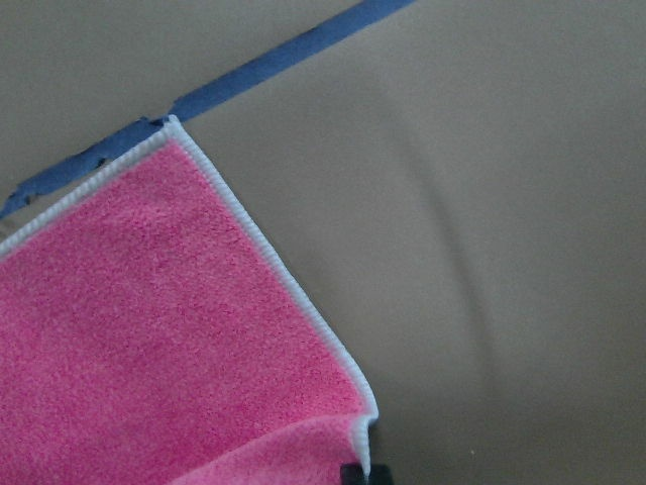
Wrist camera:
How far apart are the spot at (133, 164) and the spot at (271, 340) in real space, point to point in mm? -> roughly 100 mm
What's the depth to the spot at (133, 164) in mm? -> roughly 207 mm
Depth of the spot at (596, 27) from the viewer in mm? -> roughly 200 mm
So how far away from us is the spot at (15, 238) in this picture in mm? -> roughly 210 mm
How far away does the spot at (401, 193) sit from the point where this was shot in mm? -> roughly 208 mm
